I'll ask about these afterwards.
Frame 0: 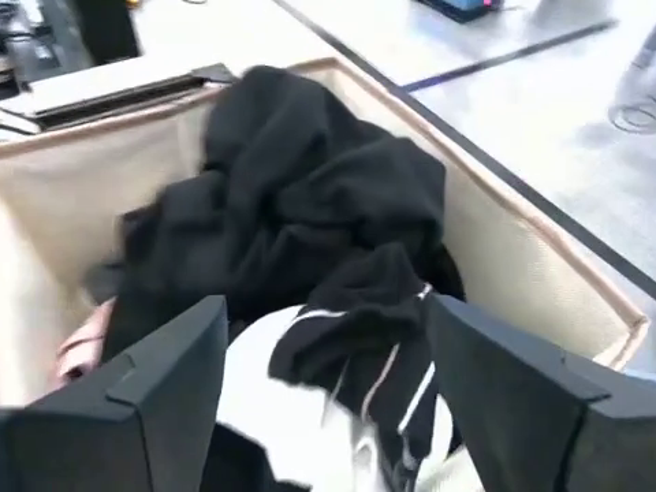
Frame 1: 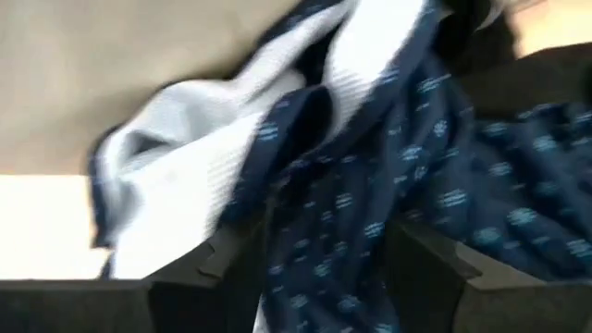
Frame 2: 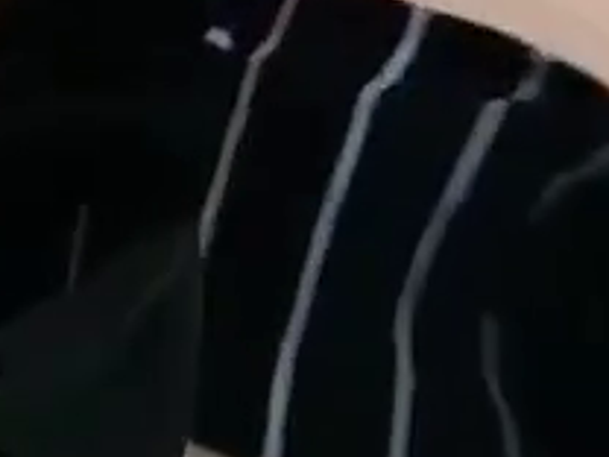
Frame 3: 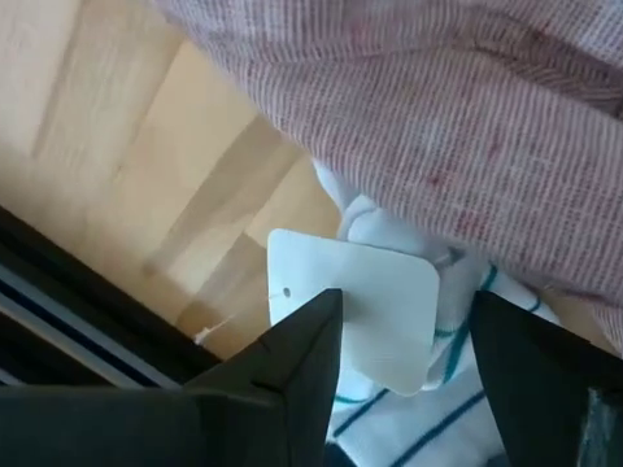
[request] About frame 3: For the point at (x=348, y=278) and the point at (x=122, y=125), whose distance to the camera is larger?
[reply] The point at (x=122, y=125)
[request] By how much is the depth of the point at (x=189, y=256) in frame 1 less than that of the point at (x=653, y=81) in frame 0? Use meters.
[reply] 2.422 m
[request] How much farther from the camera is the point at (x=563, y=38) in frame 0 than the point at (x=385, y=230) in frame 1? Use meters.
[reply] 2.707 m
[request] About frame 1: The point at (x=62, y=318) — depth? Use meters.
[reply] 0.033 m
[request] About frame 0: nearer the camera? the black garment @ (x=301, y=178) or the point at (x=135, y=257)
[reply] The black garment @ (x=301, y=178)
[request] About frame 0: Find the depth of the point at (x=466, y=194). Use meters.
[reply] 0.307 m
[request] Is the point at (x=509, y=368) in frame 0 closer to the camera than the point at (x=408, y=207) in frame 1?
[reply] Yes
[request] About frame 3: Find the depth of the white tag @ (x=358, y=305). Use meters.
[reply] 0.106 m
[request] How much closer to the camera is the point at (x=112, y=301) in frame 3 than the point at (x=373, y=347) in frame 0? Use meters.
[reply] 0.035 m
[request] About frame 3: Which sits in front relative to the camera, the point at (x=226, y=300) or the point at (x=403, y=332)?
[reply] The point at (x=403, y=332)
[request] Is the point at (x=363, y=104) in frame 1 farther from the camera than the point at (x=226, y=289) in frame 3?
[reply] No
